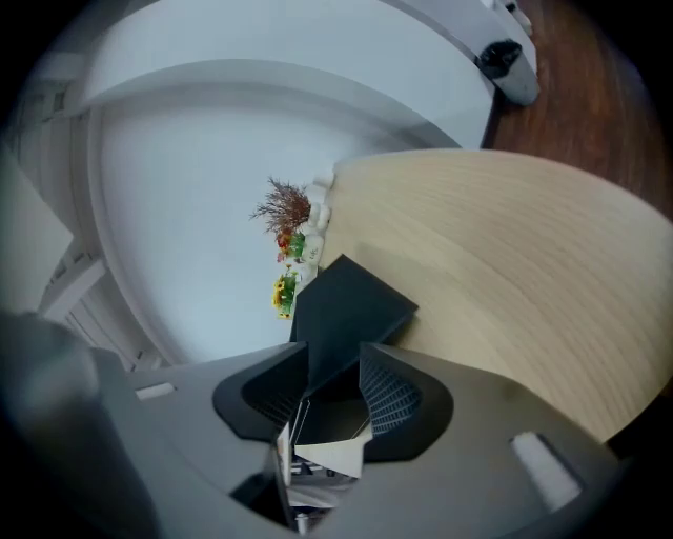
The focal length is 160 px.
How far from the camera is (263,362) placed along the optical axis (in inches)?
2.57

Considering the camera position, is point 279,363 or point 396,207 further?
point 396,207

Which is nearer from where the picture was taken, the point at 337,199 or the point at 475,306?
the point at 475,306

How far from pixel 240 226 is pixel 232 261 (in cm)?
26.1

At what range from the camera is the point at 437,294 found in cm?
12.5

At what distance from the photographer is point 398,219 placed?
0.20 metres

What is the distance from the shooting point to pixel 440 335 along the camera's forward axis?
113 mm

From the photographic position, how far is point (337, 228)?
0.48 m

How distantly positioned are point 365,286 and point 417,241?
0.08 meters

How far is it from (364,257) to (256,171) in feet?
2.71

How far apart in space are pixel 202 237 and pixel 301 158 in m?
0.80

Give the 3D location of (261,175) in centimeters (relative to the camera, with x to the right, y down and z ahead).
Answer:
(-40.6, -49.6, 74.8)

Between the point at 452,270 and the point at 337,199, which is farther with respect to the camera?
the point at 337,199

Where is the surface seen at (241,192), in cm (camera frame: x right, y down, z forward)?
(-53.6, -42.2, 77.4)

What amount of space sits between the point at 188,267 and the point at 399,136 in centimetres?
165.5

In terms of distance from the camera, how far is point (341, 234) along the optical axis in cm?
43.1

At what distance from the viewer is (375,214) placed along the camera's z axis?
26.1 centimetres

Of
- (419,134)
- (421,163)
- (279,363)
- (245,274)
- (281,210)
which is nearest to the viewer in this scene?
(279,363)

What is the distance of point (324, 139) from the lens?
2.290ft

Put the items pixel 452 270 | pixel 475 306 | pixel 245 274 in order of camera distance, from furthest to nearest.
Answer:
pixel 245 274 → pixel 452 270 → pixel 475 306

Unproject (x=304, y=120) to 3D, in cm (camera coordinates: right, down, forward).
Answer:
(-16.0, -73.8, 62.8)

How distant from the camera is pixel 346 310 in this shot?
0.17 metres

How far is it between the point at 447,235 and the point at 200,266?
1.37 m
